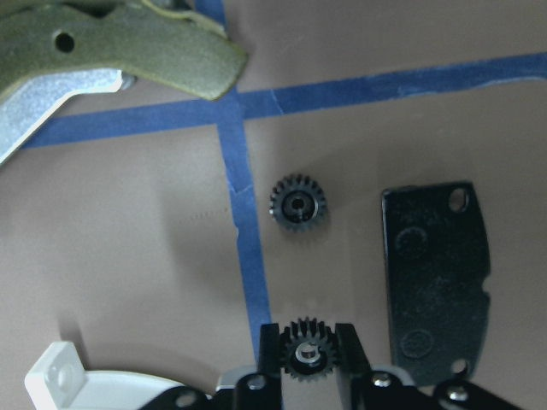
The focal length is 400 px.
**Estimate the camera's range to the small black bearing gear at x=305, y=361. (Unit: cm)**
~14.6 centimetres

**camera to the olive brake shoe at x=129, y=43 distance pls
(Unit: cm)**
~11.7 centimetres

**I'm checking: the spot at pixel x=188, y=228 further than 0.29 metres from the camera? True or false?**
false

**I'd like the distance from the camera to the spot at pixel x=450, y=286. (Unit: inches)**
~6.3 inches

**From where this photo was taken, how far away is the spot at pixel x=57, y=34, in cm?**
~11.8 centimetres

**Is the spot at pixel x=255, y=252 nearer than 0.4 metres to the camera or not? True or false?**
true

